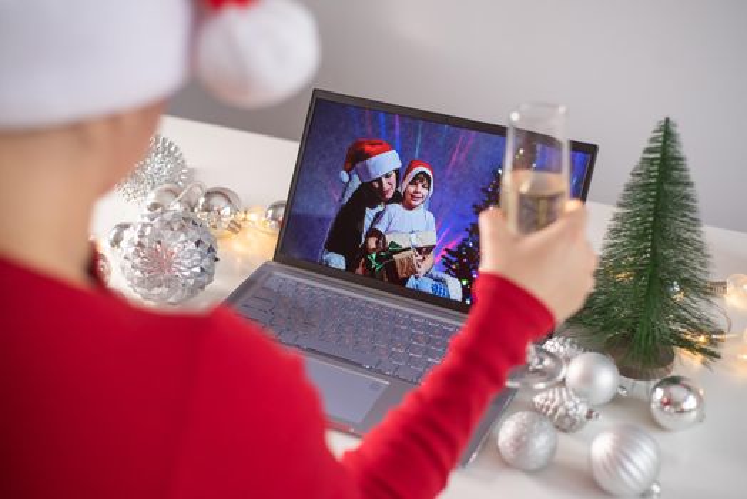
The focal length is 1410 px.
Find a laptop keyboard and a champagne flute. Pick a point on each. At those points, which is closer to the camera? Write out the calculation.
Laptop keyboard: pixel (349, 328), depth ≈ 140.4 cm
Champagne flute: pixel (535, 203), depth ≈ 110.4 cm
Compare the depths: 110.4 < 140.4
Closer to the camera: champagne flute
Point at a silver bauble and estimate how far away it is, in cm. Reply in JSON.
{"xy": [168, 257], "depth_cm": 141.6}
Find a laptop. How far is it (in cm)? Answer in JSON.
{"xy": [381, 278], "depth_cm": 146.4}
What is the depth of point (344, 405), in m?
1.29
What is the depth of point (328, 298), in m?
1.45
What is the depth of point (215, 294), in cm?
146.6
